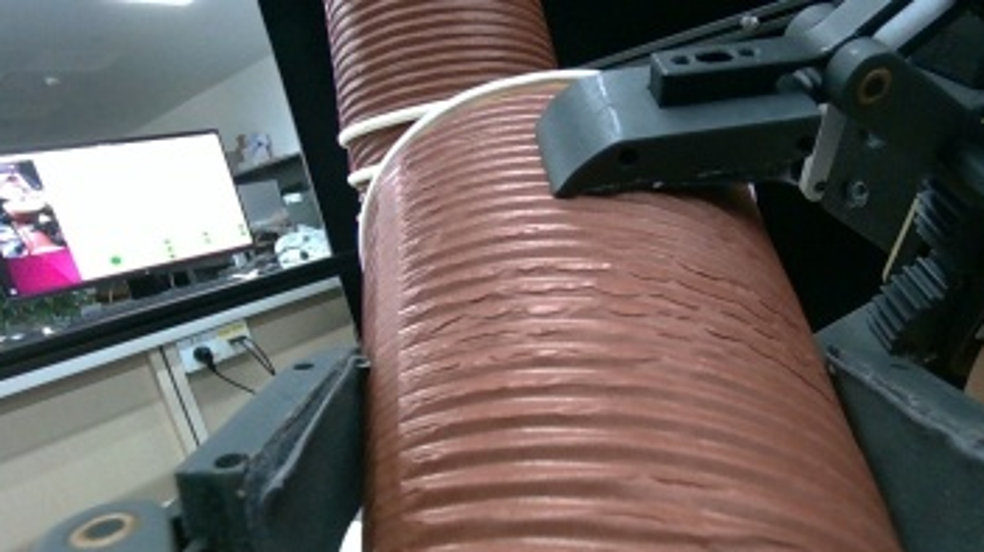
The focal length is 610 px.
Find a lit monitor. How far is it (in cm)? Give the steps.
Pixel: (99, 211)
Edge pixels: (94, 145), (108, 276)
Apparent span = sqrt((108 - 94)^2 + (276 - 145)^2) = 132 px
True span: about 34.4 cm
Distance = focal length * true span / apparent span = 610 * 34.4 / 132 = 159.0 cm
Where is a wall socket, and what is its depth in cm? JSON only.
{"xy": [211, 348], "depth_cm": 146.3}
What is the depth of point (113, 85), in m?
4.210
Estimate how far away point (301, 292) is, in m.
1.627
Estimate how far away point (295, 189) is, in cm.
523.7
